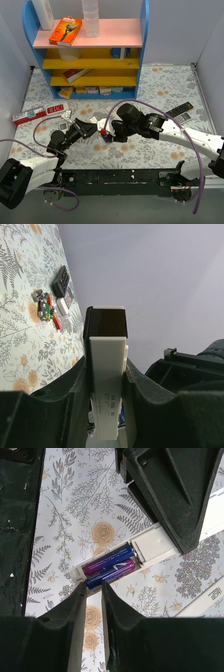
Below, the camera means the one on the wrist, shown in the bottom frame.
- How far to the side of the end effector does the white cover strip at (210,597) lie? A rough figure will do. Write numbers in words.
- Two hundred fifteen millimetres to the right.
